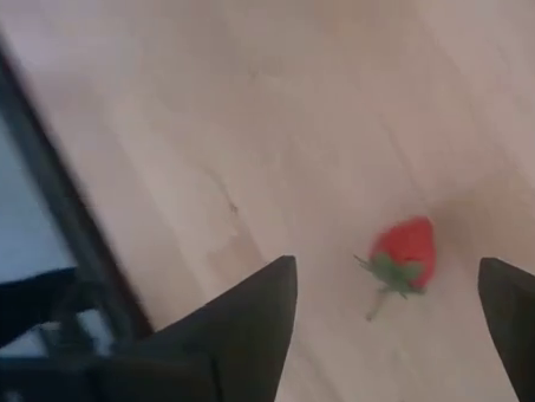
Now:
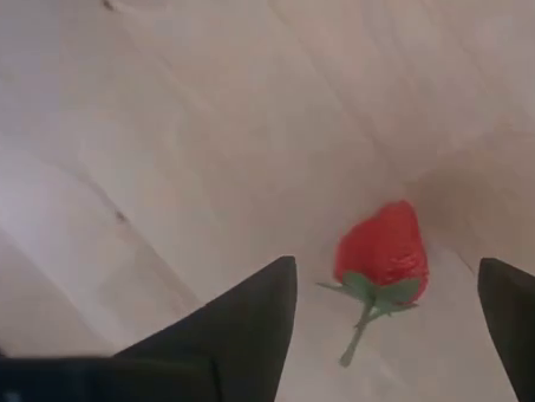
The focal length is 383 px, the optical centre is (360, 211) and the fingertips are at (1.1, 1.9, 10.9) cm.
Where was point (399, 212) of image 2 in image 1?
[420, 223]
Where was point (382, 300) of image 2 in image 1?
[399, 281]
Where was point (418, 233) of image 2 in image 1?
[430, 234]
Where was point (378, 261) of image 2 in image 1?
[400, 252]
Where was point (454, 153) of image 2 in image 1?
[464, 186]
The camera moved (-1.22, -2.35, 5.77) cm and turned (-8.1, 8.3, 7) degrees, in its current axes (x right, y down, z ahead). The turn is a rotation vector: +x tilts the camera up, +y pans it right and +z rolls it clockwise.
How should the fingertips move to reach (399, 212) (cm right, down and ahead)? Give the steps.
In image 1: (420, 223)
Lens distortion: small
With the camera's turn undone = (420, 223) rotated by (8.1, -8.3, -7) degrees = (362, 165)
Parallax in y = 165 − 212 = -47 px
Pixels from centre = 165 − 211 = -46 px
Depth = (focal length × move down − pixels from centre × move ahead) ÷ parallax = (383 × (-2.35) − (-46) × 5.77) ÷ (-47) = (-900.05 − (-265.42)) ÷ (-47) = -634.63 ÷ (-47) = 13.5 cm
Right of the camera = (x − centre x) × depth ÷ focal length = (399 − 360) × 13.5 ÷ 383 = 1.4 cm
Down from the camera = (y − centre y) × depth ÷ focal length = (212 − 211) × 13.5 ÷ 383 = 0.0 cm
Offset = (right, down, depth) − fingertips = (1.4, 0.0, 13.5) − (1.1, 1.9, 10.9) = (0.3, -1.9, 2.6) cm
Would the fingertips close on that exact spot? no
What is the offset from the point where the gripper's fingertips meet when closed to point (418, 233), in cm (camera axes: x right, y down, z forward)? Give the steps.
In image 1: (430, 234)
Lens distortion: small
With the camera's turn undone = (430, 234) rotated by (8.1, -8.3, -7) degrees = (373, 175)
Parallax in y = 175 − 233 = -58 px
Pixels from centre = 175 − 211 = -36 px
Depth = (focal length × move down − pixels from centre × move ahead) ÷ parallax = (383 × (-2.35) − (-36) × 5.77) ÷ (-58) = (-900.05 − (-207.72)) ÷ (-58) = -692.33 ÷ (-58) = 11.9 cm
Right of the camera = (x − centre x) × depth ÷ focal length = (418 − 360) × 11.9 ÷ 383 = 1.8 cm
Down from the camera = (y − centre y) × depth ÷ focal length = (233 − 211) × 11.9 ÷ 383 = 0.7 cm
Offset = (right, down, depth) − fingertips = (1.8, 0.7, 11.9) − (1.1, 1.9, 10.9) = (0.7, -1.2, 1.0) cm
Would the fingertips close on that exact spot? maybe
